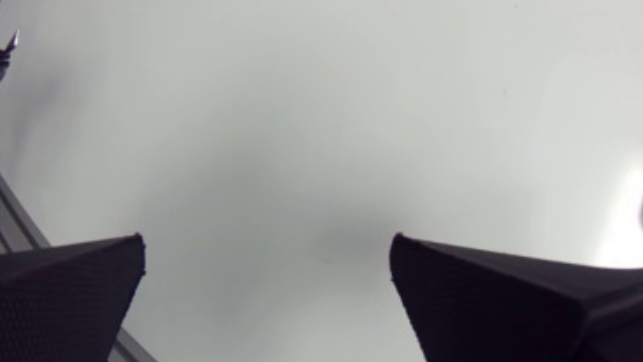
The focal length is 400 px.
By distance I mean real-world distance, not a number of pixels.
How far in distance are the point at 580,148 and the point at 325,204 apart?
14.8 centimetres

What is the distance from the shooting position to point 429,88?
0.212 m

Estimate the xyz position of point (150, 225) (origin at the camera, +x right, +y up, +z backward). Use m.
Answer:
(-0.128, -0.036, -0.281)

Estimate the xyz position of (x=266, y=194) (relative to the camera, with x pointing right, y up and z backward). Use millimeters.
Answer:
(-34, -8, -246)

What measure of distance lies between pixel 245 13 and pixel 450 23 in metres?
0.142

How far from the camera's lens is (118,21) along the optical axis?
1.032 ft

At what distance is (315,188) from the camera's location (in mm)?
234

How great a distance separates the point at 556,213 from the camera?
18.3cm

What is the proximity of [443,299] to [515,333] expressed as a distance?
25mm

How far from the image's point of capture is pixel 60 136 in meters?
0.337

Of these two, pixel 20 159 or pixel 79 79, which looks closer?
pixel 79 79

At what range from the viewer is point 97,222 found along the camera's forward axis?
306 millimetres

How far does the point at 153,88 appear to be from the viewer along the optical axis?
11.35 inches

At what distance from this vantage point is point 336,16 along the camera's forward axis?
23.4cm

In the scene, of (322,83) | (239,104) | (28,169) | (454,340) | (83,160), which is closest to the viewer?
(454,340)

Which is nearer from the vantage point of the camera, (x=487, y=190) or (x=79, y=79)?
(x=487, y=190)

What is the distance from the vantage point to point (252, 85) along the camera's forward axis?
25.4 centimetres

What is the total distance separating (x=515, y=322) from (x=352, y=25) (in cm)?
20.9

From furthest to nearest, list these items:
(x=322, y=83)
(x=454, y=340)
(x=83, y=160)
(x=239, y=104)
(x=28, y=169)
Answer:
1. (x=28, y=169)
2. (x=83, y=160)
3. (x=239, y=104)
4. (x=322, y=83)
5. (x=454, y=340)

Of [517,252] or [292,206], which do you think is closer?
[517,252]

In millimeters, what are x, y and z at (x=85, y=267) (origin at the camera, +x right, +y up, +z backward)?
(-46, -18, -68)

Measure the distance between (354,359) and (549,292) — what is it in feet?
0.623

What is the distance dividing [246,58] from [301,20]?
4.6cm
